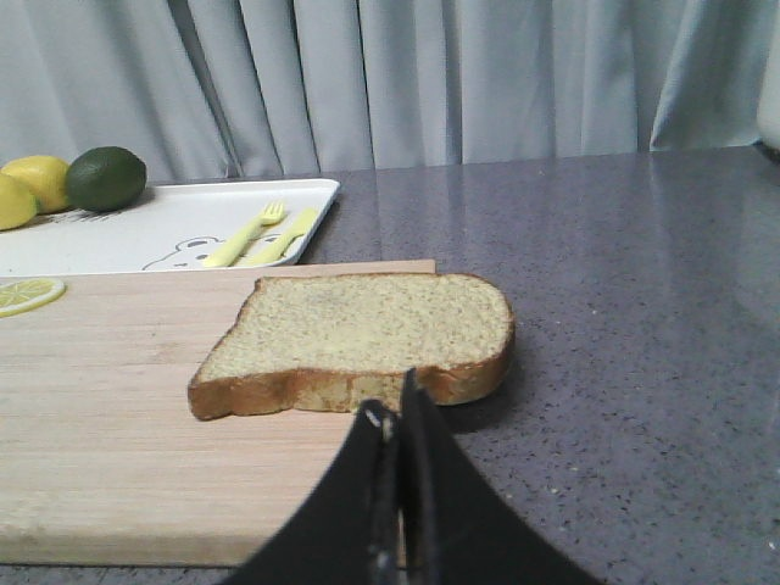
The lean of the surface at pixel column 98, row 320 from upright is 89°.
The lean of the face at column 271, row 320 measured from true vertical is 89°.
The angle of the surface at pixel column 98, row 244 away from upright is 90°.
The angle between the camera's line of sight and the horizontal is 24°.
